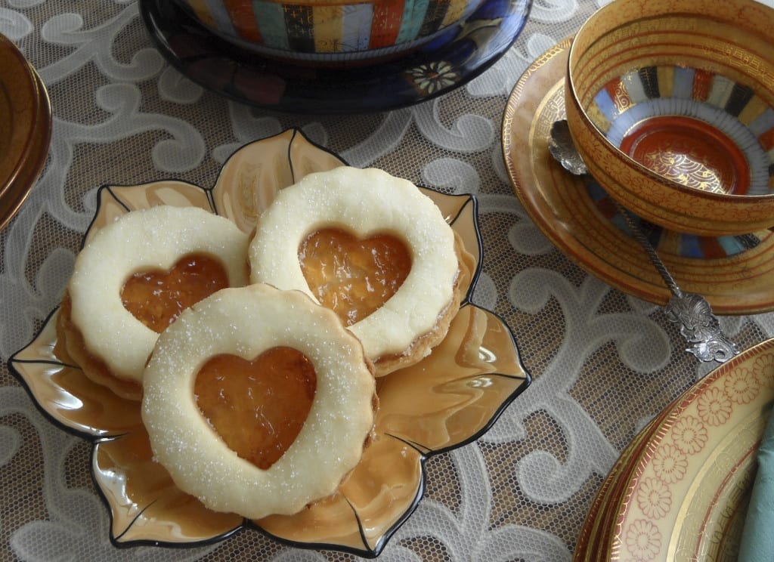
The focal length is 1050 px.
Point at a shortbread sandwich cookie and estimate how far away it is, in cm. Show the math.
Pixel: (223, 425)
Opposite edges: (143, 390), (374, 414)
Span in pixels = sqrt((374 - 143)**2 + (414 - 390)**2) = 232 px
Physical span ~ 6.7 cm
Distance = focal length * physical span / span in pixels = 1050 * 6.7 / 232 = 30.3 cm
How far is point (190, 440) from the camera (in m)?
0.301
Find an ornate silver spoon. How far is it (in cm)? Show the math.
Pixel: (680, 301)
Opposite edges: (552, 127), (724, 361)
Span in pixels = sqrt((724 - 552)**2 + (361 - 127)**2) = 290 px
Physical span ~ 9.8 cm
Distance = focal length * physical span / span in pixels = 1050 * 9.8 / 290 = 35.5 cm
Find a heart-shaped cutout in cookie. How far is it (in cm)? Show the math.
Pixel: (257, 401)
Opposite edges: (202, 414), (316, 386)
Span in pixels = sqrt((316 - 202)**2 + (414 - 386)**2) = 117 px
Physical span ~ 3.4 cm
Distance = focal length * physical span / span in pixels = 1050 * 3.4 / 117 = 30.5 cm
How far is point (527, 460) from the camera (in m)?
0.342
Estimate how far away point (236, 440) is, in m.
0.307
